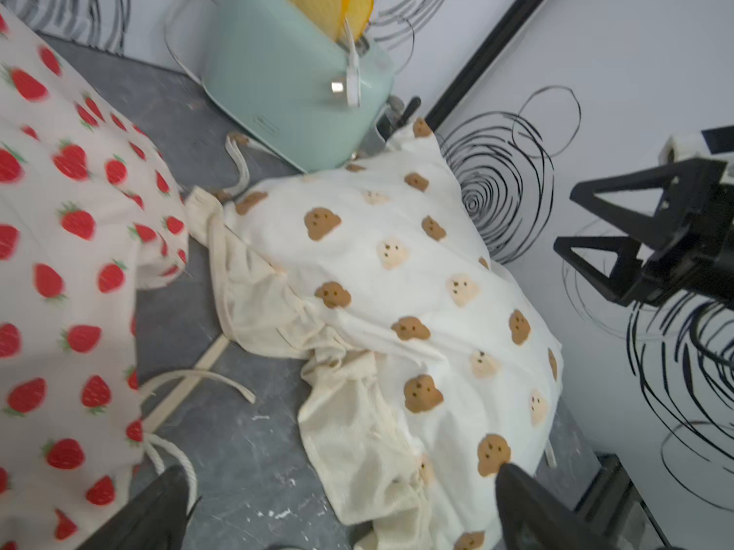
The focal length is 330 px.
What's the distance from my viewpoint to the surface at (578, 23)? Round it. The surface at (578, 23) lies at roughly 61 centimetres from the camera.
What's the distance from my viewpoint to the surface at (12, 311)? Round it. The surface at (12, 311) lies at roughly 14 centimetres from the camera.
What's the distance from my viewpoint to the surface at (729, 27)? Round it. The surface at (729, 27) lies at roughly 50 centimetres from the camera.
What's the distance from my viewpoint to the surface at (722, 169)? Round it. The surface at (722, 169) lies at roughly 27 centimetres from the camera.
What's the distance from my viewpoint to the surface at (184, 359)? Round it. The surface at (184, 359) lies at roughly 27 centimetres from the camera.
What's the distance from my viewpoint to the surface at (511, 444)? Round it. The surface at (511, 444) lies at roughly 32 centimetres from the camera.
